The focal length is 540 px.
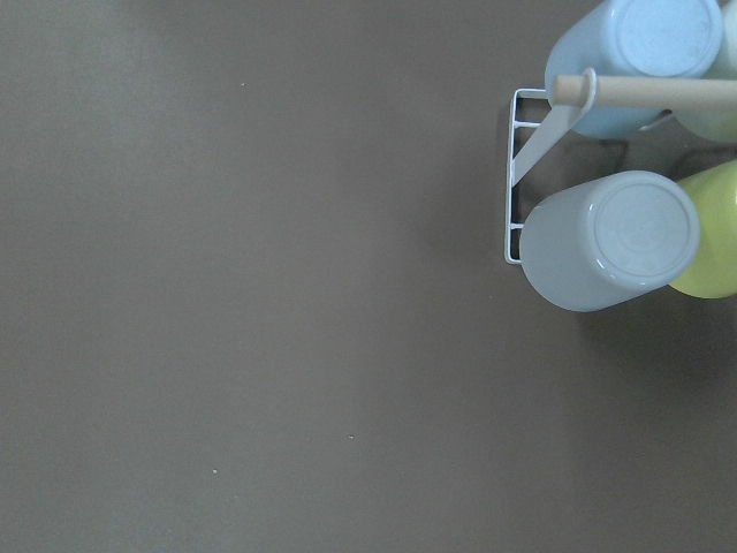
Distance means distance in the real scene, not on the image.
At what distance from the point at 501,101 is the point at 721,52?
0.561 ft

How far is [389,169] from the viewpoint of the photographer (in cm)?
41.9

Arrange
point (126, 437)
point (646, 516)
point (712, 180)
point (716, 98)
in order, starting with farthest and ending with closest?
1. point (126, 437)
2. point (646, 516)
3. point (712, 180)
4. point (716, 98)

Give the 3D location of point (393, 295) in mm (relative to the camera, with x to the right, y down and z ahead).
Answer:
(19, 12, 412)

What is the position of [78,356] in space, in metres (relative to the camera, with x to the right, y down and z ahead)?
(-0.230, 0.061, 0.423)

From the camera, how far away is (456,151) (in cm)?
41.7

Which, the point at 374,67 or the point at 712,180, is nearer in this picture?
the point at 712,180

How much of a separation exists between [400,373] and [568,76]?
0.243 m

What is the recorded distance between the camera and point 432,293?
1.346 ft

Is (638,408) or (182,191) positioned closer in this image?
(638,408)

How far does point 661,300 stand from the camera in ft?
1.311

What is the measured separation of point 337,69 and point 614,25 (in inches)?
8.93

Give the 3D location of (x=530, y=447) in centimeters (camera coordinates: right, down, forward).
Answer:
(12.0, 12.5, 39.8)

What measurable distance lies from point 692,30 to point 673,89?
0.042m

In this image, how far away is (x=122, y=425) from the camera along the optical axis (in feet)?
1.370

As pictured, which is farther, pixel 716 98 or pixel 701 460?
pixel 701 460

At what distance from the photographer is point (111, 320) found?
42.4cm

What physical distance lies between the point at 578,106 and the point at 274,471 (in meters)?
0.325

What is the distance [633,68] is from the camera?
0.256 m

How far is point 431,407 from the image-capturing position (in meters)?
0.404

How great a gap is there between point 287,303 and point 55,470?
0.736ft

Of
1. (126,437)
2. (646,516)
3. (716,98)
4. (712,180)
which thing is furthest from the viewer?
(126,437)

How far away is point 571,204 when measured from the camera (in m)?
0.270
